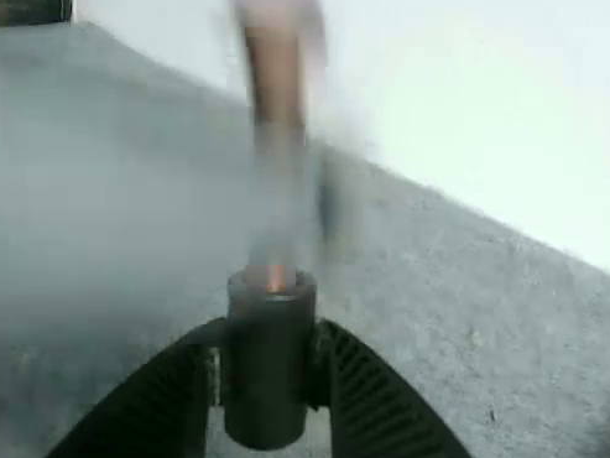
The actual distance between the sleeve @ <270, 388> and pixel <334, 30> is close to 444 millimetres.
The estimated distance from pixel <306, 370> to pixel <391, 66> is 409 millimetres.
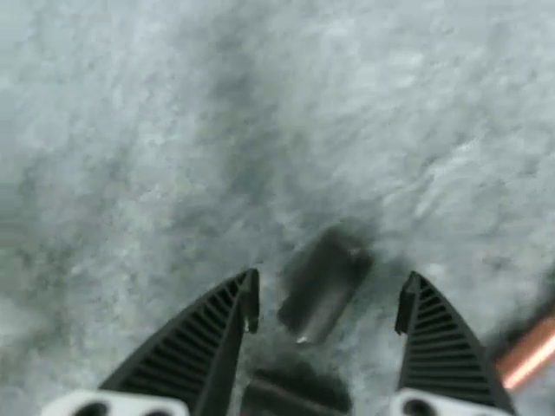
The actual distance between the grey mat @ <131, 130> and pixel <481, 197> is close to 145 millimetres.
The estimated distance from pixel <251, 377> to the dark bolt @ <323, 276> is 51 millimetres.
